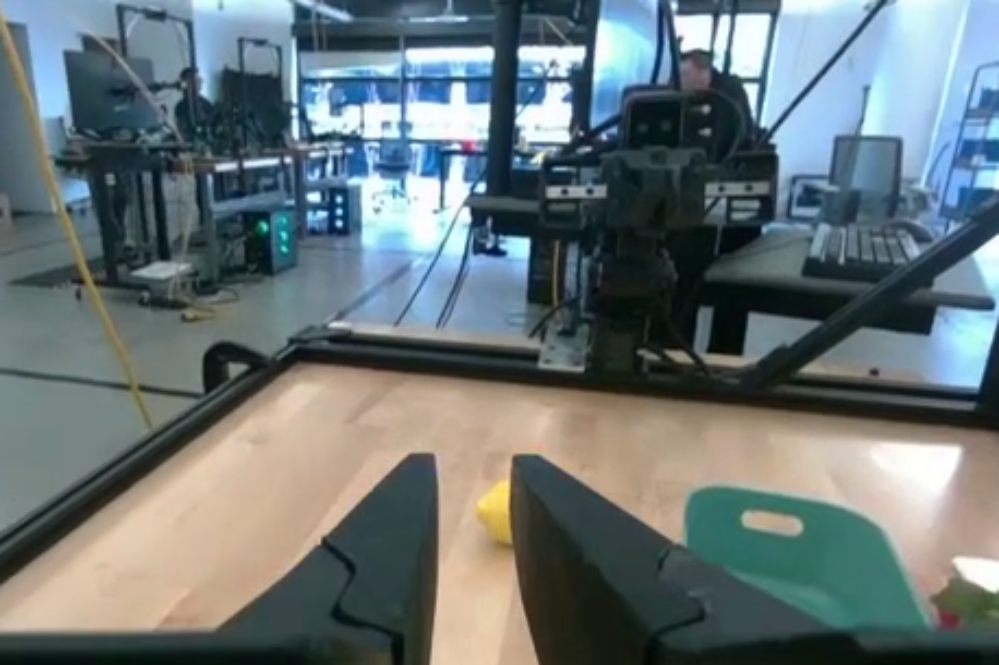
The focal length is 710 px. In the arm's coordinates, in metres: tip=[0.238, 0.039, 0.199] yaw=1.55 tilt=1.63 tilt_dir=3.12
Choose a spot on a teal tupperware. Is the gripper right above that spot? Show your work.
Teal tupperware: at (795, 557)
Going straight down, the gripper lands: below the image
Error right in the image ≈ 0.218 m
Error up in the image ≈ 0.270 m
Image right, in the arm's axes = (cos(yaw), sin(yaw)) = (cos(1.55), sin(1.55)) = (0.021, 1.000)
Image up, in the arm's axes = (-sin(yaw), cos(yaw)) = (-1.000, 0.021)
Move = error right · image right + error up · image up = 0.218 · (0.021, 1.000) + 0.270 · (-1.000, 0.021) = (-0.265, 0.224) m
New position = tip + move = (0.238, 0.039) + (-0.265, 0.224) = (-0.027, 0.263) m
Distance to move = √((-0.265)² + 0.224²) = 0.347 m
Lined up (within 0.02 m)? 0.347 ≥ 0.02, so no
